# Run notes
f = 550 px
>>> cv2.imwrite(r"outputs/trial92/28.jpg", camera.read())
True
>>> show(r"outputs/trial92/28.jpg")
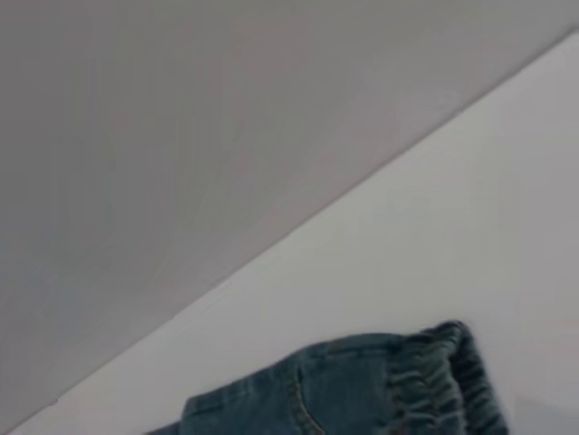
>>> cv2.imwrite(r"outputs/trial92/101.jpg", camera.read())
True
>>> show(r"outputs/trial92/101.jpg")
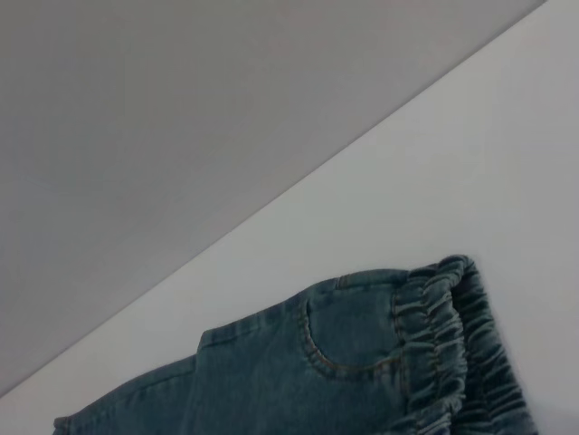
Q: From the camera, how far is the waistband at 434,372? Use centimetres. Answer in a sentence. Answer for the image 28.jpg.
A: The depth is 31.1 centimeters.
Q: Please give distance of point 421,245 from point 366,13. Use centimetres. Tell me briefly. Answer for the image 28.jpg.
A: Roughly 16.3 centimeters.
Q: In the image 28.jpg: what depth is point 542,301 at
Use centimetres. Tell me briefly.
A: Roughly 31.7 centimeters from the viewpoint.
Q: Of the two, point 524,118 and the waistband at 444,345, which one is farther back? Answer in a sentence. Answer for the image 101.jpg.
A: Point 524,118 is deeper.
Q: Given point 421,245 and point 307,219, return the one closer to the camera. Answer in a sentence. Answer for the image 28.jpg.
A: Point 421,245 is nearer the lens.
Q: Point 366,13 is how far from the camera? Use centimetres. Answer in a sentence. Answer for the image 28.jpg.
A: It's roughly 35.5 centimeters from the lens.
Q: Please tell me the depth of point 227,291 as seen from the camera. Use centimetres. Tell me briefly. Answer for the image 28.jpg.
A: 52.9 centimeters, roughly.
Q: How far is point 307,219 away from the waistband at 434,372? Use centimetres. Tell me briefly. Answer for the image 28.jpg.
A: Roughly 21.8 centimeters.
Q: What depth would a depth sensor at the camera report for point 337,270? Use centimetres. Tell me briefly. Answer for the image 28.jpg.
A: Estimated at 44.1 centimeters.
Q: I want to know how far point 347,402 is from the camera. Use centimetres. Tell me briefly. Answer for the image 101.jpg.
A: 33.8 centimeters, roughly.
